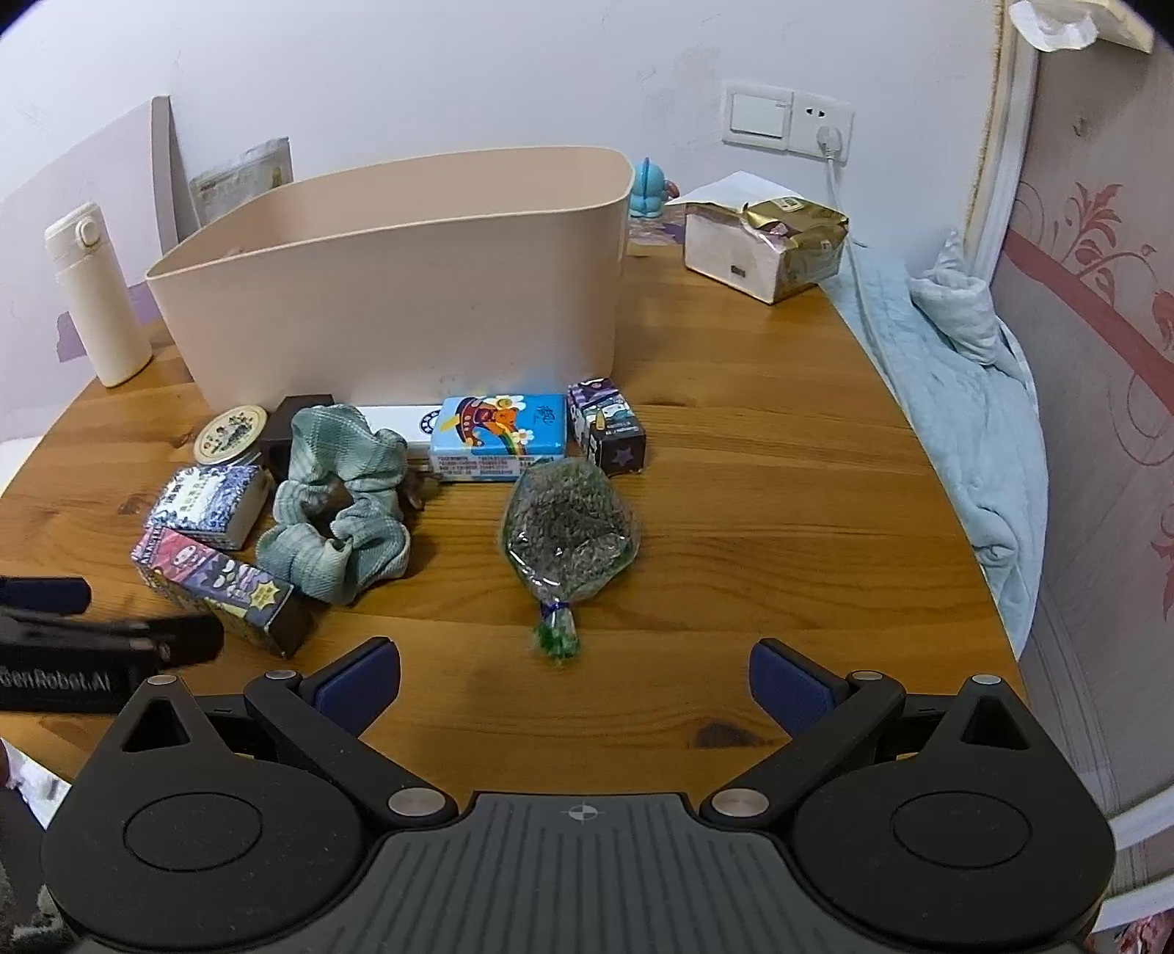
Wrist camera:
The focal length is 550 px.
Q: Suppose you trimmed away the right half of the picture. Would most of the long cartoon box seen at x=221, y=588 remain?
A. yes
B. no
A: A
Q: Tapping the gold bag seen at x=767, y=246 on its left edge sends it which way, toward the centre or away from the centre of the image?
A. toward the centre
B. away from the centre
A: B
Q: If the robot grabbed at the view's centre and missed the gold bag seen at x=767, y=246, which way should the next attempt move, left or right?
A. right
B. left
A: A
